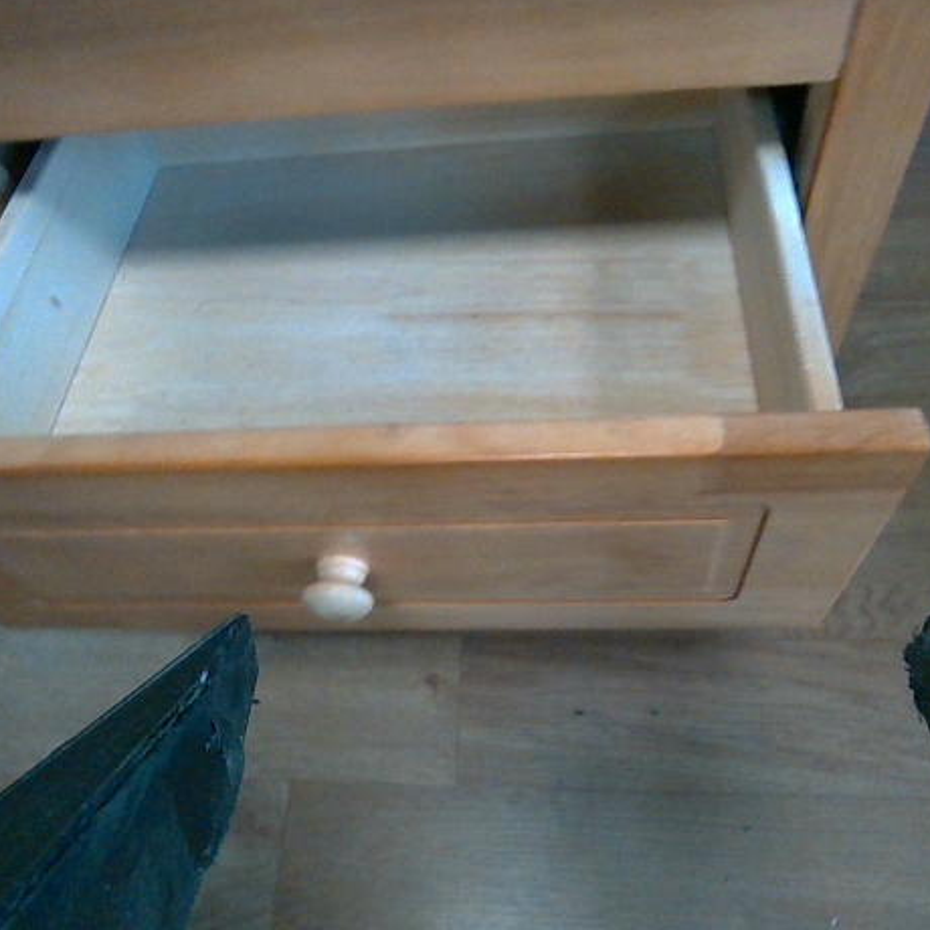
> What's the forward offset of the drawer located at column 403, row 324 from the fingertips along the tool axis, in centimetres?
About 30.8 centimetres
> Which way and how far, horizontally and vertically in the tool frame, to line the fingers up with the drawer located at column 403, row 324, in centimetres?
5.9 centimetres to the left, then 7.7 centimetres down
